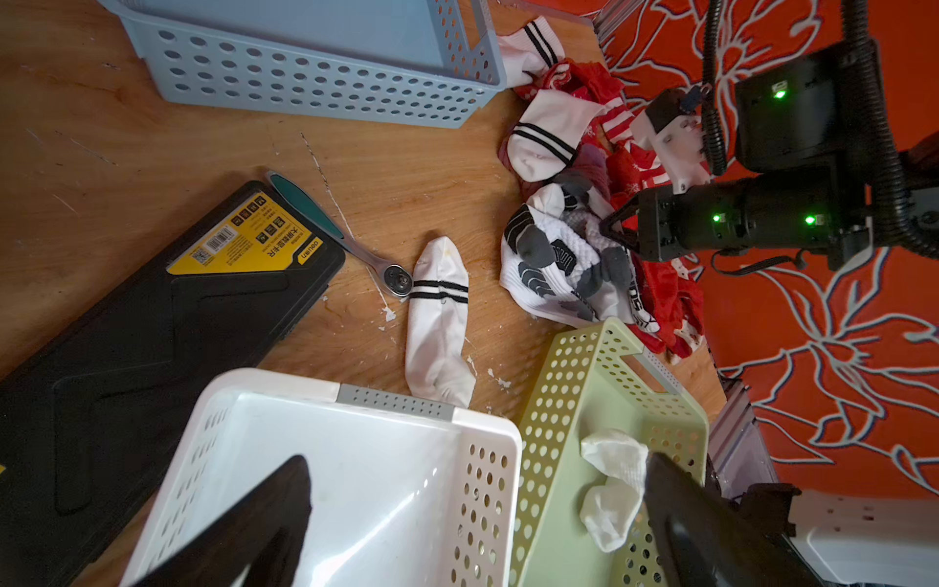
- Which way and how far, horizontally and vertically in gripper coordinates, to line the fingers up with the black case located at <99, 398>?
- 21.4cm to the left and 5.1cm down
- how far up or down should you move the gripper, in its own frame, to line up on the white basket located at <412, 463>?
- 17.4cm down
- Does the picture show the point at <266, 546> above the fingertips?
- No
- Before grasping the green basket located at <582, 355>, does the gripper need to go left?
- No
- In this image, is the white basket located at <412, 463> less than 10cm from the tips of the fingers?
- No
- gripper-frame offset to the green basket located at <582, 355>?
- 11.1cm to the right, 12.7cm down and 20.9cm forward
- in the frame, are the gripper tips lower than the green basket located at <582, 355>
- Yes
